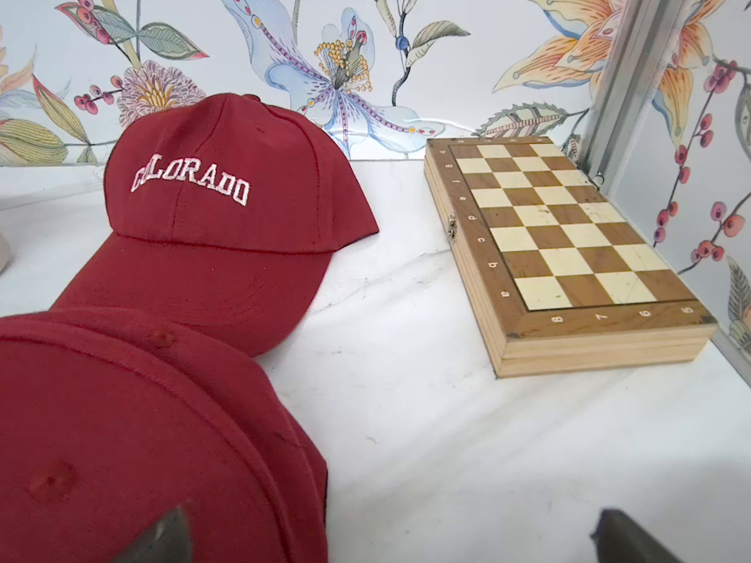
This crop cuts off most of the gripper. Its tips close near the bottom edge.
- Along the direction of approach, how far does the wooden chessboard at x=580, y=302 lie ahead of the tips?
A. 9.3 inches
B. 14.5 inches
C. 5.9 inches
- C.
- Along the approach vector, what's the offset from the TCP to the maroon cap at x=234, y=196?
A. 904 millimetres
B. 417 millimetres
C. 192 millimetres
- C.
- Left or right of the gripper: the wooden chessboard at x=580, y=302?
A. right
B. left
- A.
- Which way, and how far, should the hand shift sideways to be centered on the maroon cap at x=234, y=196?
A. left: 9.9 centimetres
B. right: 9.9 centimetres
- A.
